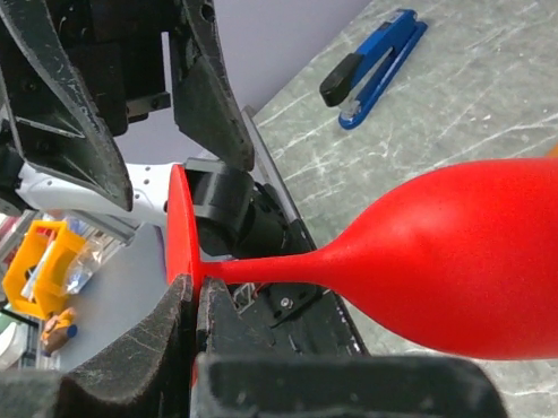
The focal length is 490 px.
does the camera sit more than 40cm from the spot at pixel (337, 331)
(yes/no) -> Yes
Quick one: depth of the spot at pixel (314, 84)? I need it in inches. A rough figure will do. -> About 28in
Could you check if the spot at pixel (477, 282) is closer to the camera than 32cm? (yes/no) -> Yes
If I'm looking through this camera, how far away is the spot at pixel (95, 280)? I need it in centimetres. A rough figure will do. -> About 85cm
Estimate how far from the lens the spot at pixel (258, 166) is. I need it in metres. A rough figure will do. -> About 0.69m
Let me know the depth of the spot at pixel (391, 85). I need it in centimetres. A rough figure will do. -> About 60cm
